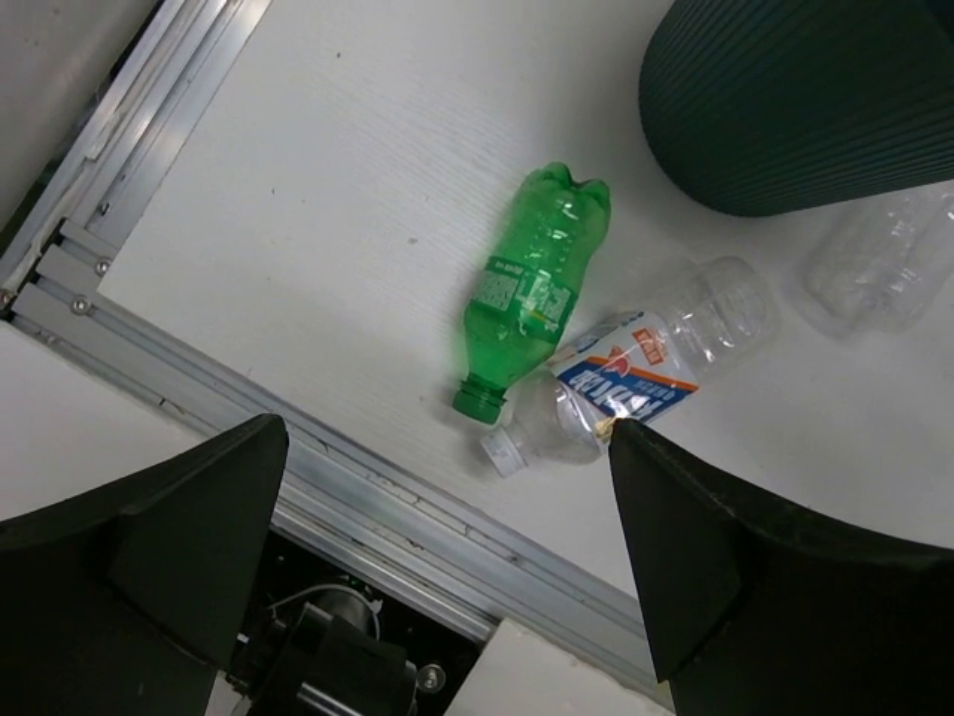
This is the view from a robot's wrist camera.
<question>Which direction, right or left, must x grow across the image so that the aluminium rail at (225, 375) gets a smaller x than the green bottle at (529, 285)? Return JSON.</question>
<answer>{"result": "right"}</answer>
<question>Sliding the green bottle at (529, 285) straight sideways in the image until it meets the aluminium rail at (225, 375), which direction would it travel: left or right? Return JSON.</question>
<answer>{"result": "left"}</answer>
